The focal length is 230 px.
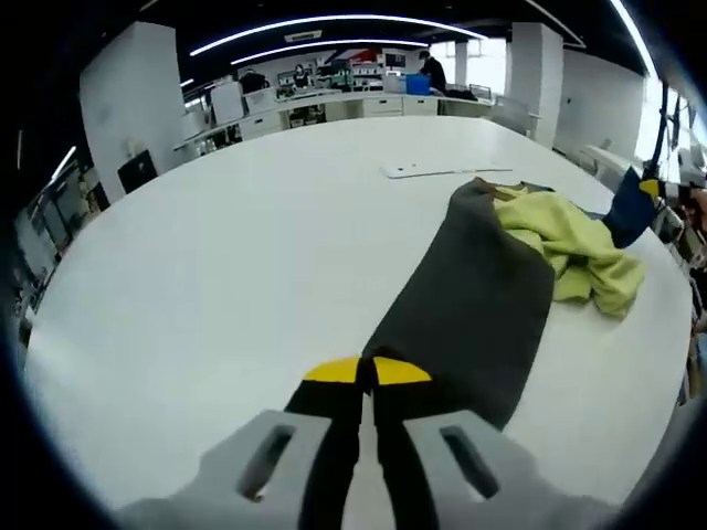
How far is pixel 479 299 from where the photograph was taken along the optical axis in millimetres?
176

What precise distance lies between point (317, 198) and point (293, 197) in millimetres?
43

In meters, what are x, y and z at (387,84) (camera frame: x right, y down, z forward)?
(0.278, -2.094, 2.203)

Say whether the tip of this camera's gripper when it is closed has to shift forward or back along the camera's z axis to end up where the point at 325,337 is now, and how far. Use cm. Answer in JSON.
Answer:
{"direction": "forward", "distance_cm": 5.1}

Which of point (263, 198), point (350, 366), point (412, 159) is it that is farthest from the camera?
point (412, 159)

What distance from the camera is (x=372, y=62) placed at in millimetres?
3998

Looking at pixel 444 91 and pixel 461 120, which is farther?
pixel 444 91

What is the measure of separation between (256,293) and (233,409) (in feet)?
0.38

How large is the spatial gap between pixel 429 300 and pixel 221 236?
0.28 meters

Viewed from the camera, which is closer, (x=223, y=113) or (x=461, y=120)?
(x=461, y=120)

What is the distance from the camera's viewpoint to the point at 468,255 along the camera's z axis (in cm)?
21.2

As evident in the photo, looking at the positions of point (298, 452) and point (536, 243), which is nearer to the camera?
point (298, 452)

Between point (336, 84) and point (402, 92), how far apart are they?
3.20 metres

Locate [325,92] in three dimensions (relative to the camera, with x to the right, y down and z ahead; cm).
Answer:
(-76.1, -329.4, 368.2)

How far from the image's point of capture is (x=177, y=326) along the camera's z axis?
180 millimetres

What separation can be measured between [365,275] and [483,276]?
0.11 metres

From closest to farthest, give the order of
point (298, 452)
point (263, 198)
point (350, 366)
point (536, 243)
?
point (298, 452) → point (350, 366) → point (536, 243) → point (263, 198)

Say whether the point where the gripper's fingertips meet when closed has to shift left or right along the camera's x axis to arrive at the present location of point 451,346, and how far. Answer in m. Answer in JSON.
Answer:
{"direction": "right", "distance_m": 0.065}

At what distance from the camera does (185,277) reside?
23.1 centimetres

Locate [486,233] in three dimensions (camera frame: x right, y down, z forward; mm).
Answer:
(130, -28, 223)

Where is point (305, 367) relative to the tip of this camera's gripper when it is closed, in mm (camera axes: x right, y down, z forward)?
(-41, 30, 32)

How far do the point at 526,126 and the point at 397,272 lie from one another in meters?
2.88

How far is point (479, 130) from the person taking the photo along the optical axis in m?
0.68

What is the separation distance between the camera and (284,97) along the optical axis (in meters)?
3.62

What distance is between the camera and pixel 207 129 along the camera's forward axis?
152.3 cm

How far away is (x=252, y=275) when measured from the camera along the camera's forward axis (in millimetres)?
228

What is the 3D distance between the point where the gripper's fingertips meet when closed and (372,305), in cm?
7.2
